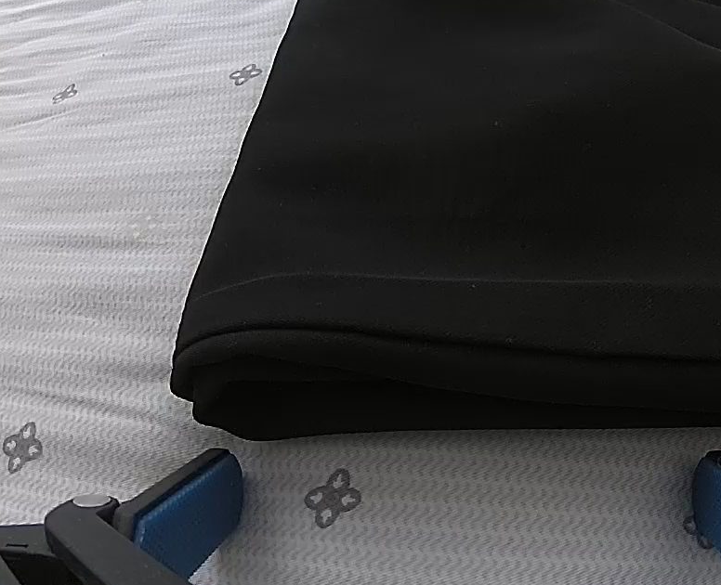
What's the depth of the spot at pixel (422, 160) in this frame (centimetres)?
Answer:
It's roughly 16.8 cm from the lens.
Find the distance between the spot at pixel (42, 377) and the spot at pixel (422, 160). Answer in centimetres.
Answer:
~11.5 cm
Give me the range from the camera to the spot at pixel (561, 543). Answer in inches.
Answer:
5.1 in from the camera.
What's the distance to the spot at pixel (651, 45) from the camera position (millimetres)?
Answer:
Close to 171 mm.
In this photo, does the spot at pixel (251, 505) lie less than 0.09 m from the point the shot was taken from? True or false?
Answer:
false
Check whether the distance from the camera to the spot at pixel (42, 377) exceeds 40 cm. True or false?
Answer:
false
